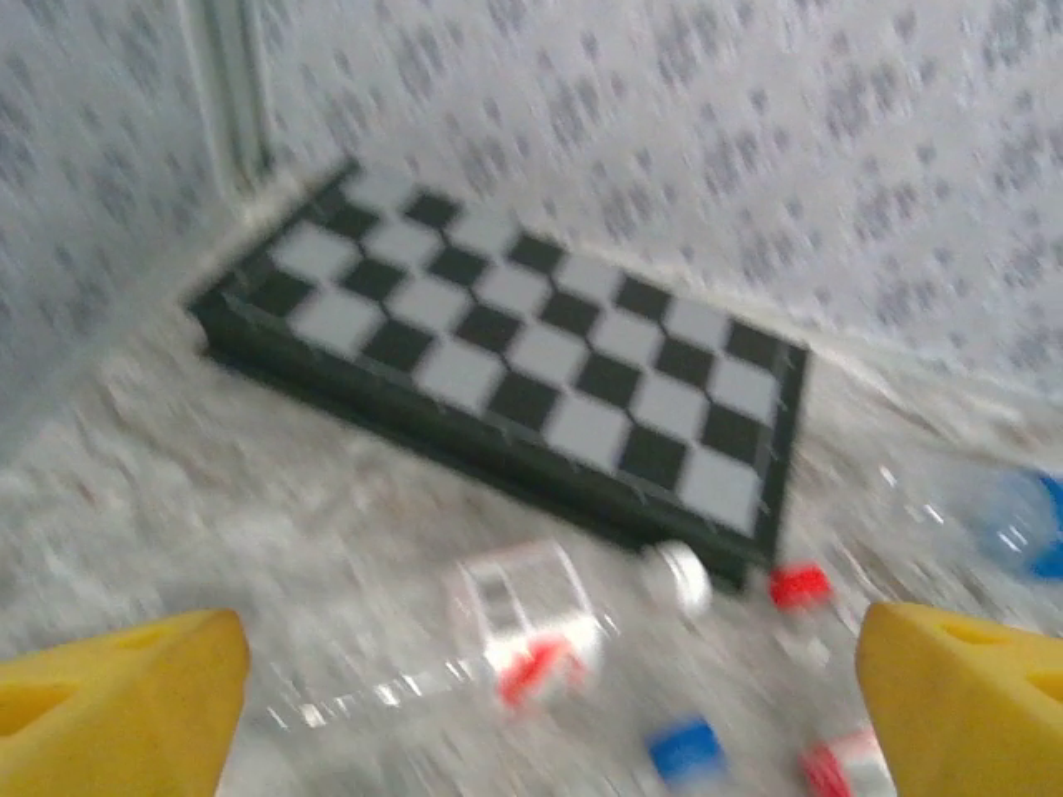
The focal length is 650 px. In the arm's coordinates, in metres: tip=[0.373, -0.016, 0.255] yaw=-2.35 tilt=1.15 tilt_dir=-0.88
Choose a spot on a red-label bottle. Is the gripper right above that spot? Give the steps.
Red-label bottle: pixel (532, 623)
Going straight down, the gripper lands: below the picture
Error right in the picture ≈ 0.031 m
Error up in the picture ≈ 0.070 m
Picture right, in the arm's axes = (cos(yaw), sin(yaw)) = (cos(-2.35), sin(-2.35)) = (-0.703, -0.711)
Picture up, in the arm's axes = (-sin(yaw), cos(yaw)) = (0.711, -0.703)
Move = error right × picture right + error up × picture up = 0.031 × (-0.703, -0.711) + 0.070 × (0.711, -0.703) = (0.028, -0.071) m
Goal = tip + move = (0.373, -0.016) + (0.028, -0.071) = (0.401, -0.087) m
Distance to move = √(0.028² + (-0.071)²) = 0.076 m
Lined up (within 0.02 m)? 0.076 ≥ 0.02, so no
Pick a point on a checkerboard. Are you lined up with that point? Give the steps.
Checkerboard: pixel (515, 349)
Going straight down, the gripper lands: below the picture
Error right in the picture ≈ 0.021 m
Error up in the picture ≈ 0.242 m
Picture right, in the arm's axes = (cos(yaw), sin(yaw)) = (cos(-2.35), sin(-2.35)) = (-0.703, -0.711)
Picture up, in the arm's axes = (-sin(yaw), cos(yaw)) = (0.711, -0.703)
Move = error right × picture right + error up × picture up = 0.021 × (-0.703, -0.711) + 0.242 × (0.711, -0.703) = (0.157, -0.185) m
Goal = tip + move = (0.373, -0.016) + (0.157, -0.185) = (0.530, -0.201) m
Distance to move = √(0.157² + (-0.185)²) = 0.243 m
Lined up (within 0.02 m)? 0.243 ≥ 0.02, so no
